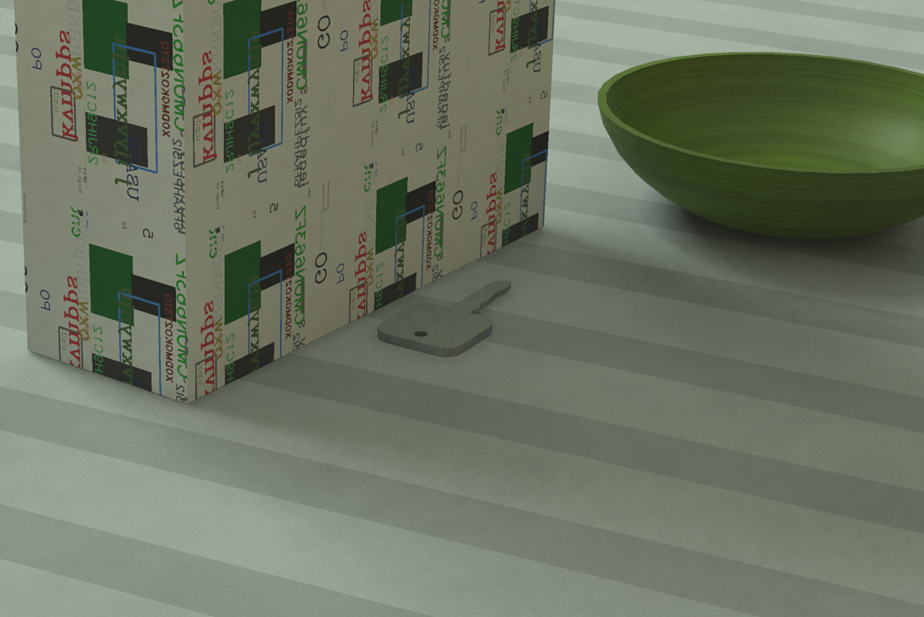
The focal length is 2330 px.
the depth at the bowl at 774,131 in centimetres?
83.7 centimetres
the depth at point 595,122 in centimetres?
87.9 centimetres
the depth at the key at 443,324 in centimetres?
68.3 centimetres
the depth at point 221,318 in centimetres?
63.3 centimetres
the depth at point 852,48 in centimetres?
98.8 centimetres
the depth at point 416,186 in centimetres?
69.9 centimetres
